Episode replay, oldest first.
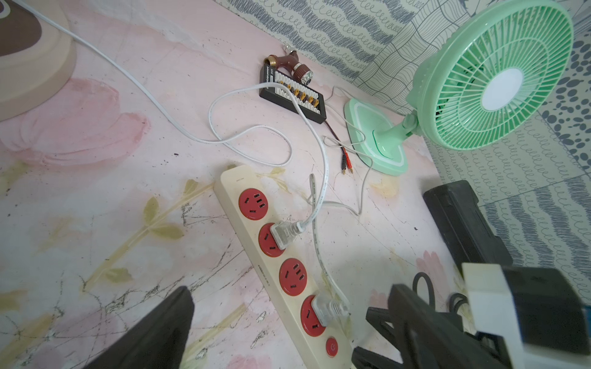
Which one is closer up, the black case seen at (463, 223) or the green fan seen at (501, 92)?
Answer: The green fan.
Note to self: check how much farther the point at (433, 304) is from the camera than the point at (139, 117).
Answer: Roughly 13.6 cm.
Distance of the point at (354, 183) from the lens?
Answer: Roughly 42.1 cm.
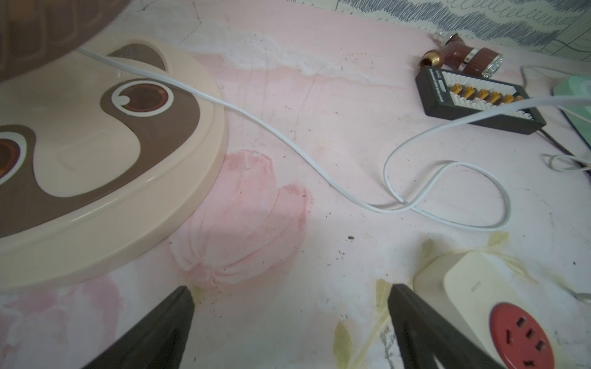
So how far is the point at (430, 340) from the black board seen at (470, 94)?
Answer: Roughly 29.3 cm.
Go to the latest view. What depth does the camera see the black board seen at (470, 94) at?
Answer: Roughly 25.4 cm.
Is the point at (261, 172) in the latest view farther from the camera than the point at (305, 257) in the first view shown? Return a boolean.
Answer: False
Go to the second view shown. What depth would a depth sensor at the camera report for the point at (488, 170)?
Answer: Roughly 22.6 cm.
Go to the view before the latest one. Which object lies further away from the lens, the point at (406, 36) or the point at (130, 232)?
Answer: The point at (406, 36).
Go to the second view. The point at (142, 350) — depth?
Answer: Roughly 6.5 cm.
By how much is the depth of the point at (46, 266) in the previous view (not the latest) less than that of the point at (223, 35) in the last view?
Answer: 10.3 cm.
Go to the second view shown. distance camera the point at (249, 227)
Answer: Roughly 16.0 cm.
